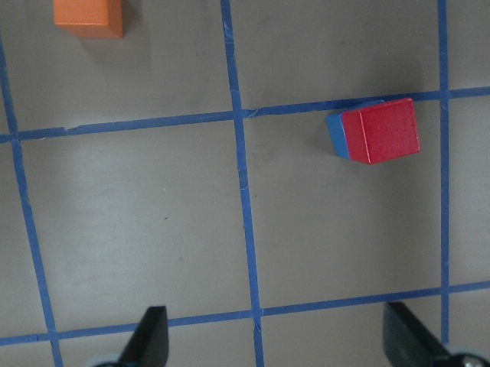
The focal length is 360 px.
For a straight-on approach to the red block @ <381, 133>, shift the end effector 10.5 centimetres to the right and 8.4 centimetres up.
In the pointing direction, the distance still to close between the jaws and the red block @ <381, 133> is 16.0 centimetres.
